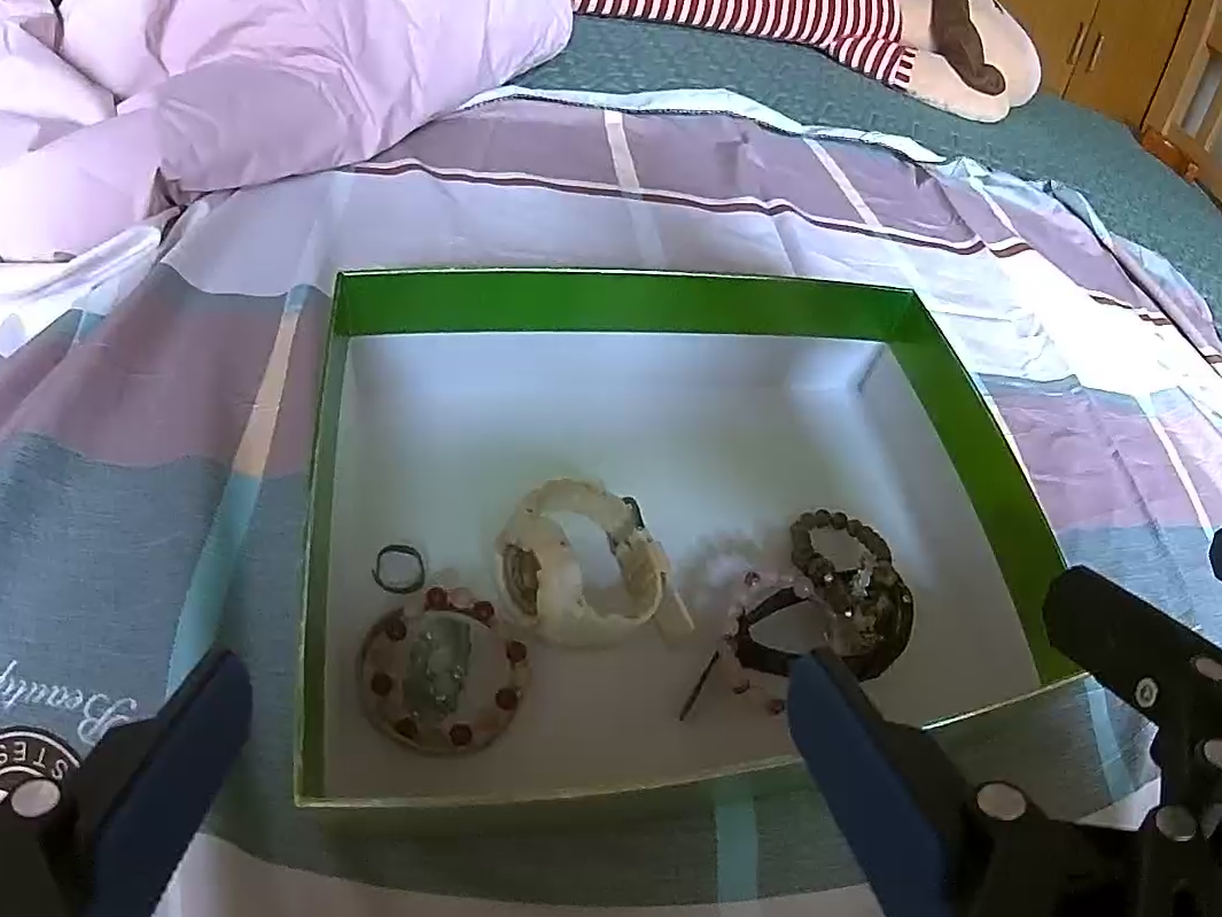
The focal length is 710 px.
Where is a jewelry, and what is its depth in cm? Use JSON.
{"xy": [538, 570], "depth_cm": 24.1}
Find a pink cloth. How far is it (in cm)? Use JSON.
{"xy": [283, 22], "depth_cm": 40.1}
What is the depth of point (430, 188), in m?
0.454
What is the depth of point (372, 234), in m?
0.416
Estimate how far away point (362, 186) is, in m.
0.450
